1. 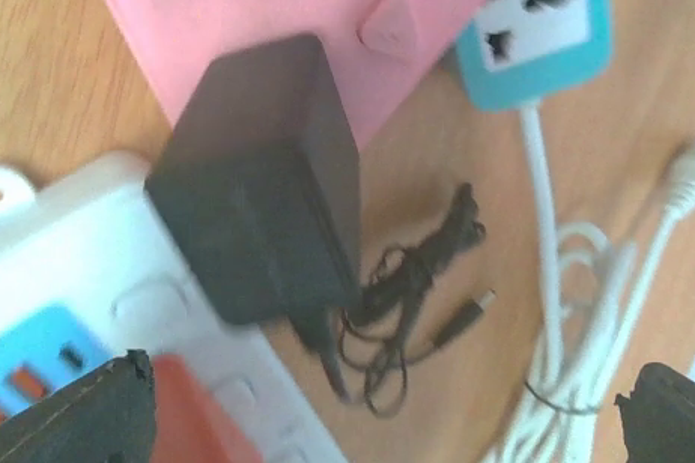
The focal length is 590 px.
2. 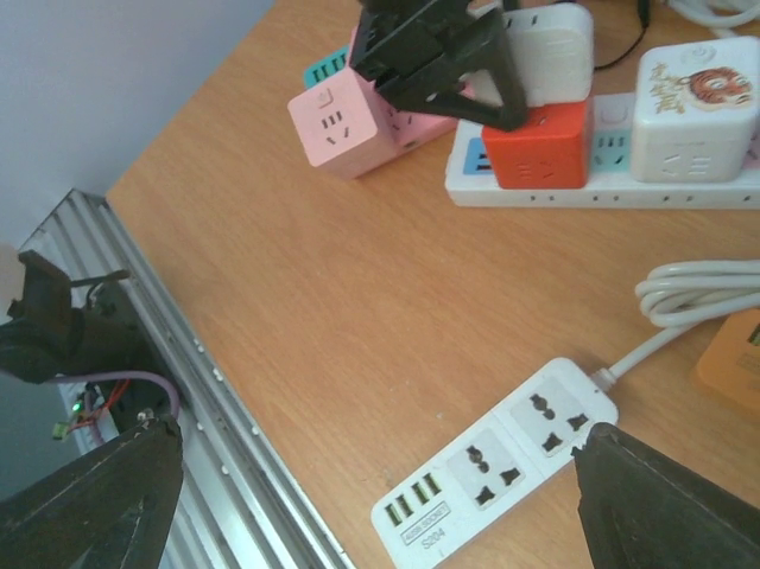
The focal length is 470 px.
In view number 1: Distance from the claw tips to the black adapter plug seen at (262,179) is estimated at 0.040 m.
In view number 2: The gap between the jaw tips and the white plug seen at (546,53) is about 0.226 m.
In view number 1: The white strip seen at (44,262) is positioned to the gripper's left.
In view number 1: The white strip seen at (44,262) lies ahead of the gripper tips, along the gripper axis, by 0.036 m.
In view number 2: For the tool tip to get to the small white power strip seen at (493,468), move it 0.066 m right, 0.143 m down and 0.124 m forward.
